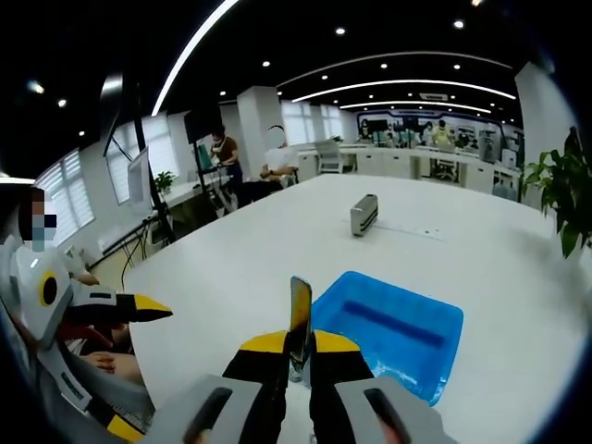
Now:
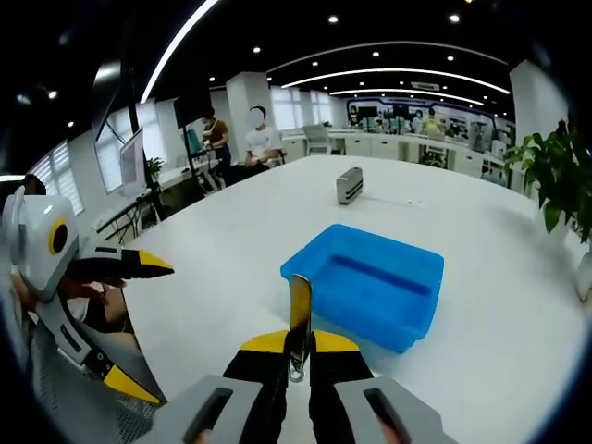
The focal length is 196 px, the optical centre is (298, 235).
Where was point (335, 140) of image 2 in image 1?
[347, 155]
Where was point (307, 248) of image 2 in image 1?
[319, 301]
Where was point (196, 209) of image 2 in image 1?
[204, 234]
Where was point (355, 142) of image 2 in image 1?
[367, 158]
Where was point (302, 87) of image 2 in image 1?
[312, 101]
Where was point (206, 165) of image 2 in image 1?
[217, 181]
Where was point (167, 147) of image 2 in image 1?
[179, 160]
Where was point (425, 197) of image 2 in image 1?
[441, 224]
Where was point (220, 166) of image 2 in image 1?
[231, 182]
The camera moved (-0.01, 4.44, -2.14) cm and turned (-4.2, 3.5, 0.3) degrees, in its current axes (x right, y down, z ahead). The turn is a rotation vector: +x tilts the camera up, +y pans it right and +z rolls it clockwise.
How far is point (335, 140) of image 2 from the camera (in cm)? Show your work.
In image 1: (347, 155)
Lens distortion: too large to triangulate
Depth: about 288.7 cm
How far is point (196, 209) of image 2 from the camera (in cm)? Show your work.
In image 1: (204, 234)
Lens distortion: too large to triangulate
Depth: about 59.6 cm
